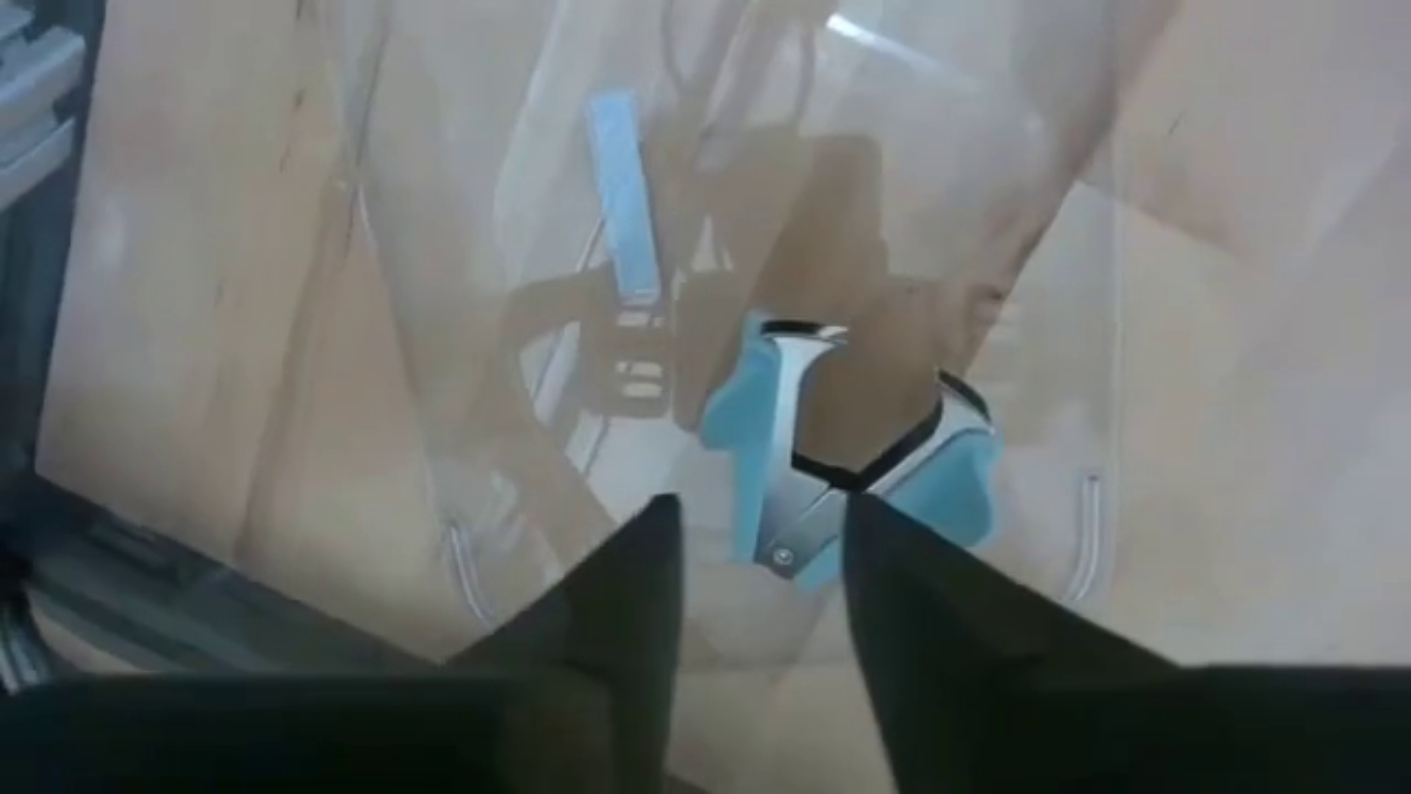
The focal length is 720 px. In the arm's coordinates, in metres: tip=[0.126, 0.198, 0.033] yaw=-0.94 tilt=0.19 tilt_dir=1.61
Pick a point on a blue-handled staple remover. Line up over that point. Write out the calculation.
Blue-handled staple remover: at (929, 475)
Going straight down, the gripper lands at: (776, 500)
Offset right in the picture ≈ 0.025 m
Offset up in the picture ≈ 0.003 m
Picture right, in the arm's axes = (cos(yaw), sin(yaw)) = (cos(-0.94), sin(-0.94)) = (0.590, -0.808)
Picture up, in the arm's axes = (-sin(yaw), cos(yaw)) = (0.808, 0.590)
Move = offset right × picture right + offset up × picture up = 0.025 × (0.590, -0.808) + 0.003 × (0.808, 0.590) = (0.017, -0.018) m
New position = tip + move = (0.126, 0.198) + (0.017, -0.018) = (0.143, 0.180) m
Length of the move = √(0.017² + (-0.018)²) = 0.025 m
Lined up before moving (within 0.02 m)? 0.025 ≥ 0.02, so no
